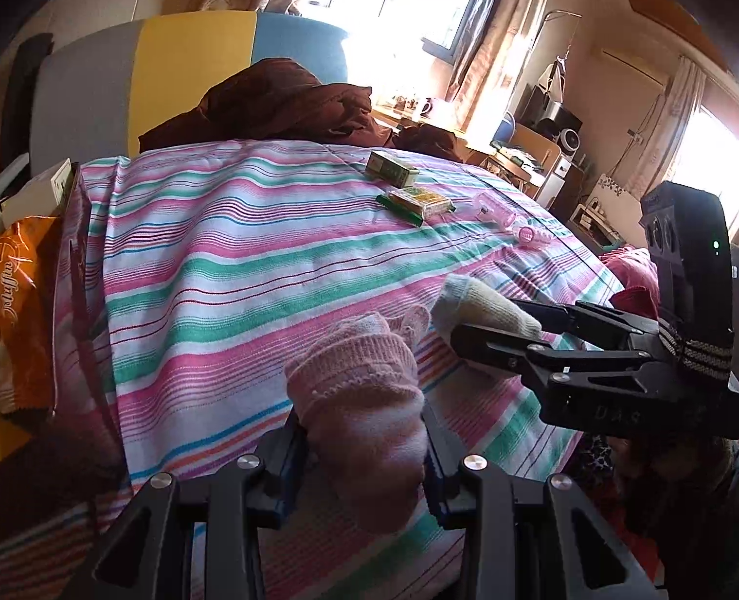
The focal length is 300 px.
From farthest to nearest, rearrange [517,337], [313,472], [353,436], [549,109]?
[549,109] > [517,337] > [313,472] > [353,436]

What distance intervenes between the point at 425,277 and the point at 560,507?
0.662ft

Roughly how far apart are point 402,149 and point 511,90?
135.2 centimetres

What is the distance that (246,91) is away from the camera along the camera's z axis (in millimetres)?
386

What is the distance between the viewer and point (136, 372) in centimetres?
10.7

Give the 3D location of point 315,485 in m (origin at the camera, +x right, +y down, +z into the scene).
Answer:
(-0.021, 0.074, 0.102)

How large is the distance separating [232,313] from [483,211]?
375 mm

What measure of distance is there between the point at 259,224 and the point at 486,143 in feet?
5.89

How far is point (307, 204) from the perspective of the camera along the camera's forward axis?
281mm

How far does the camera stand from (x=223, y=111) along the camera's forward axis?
38.8cm

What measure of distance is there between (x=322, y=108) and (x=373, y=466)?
48.1cm

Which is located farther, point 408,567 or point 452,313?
point 452,313

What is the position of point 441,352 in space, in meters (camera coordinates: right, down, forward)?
(0.045, 0.032, 0.178)

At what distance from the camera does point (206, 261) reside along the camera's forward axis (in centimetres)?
16.3

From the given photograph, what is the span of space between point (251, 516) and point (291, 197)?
280 mm

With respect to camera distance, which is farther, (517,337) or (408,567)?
(517,337)

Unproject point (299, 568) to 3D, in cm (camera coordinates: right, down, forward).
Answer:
(-2.5, 9.9, 7.5)

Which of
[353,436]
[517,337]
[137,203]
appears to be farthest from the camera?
[137,203]

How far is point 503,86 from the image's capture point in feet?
4.26

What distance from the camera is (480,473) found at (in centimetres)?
6.7

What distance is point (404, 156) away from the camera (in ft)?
1.78

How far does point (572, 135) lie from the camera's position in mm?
1835
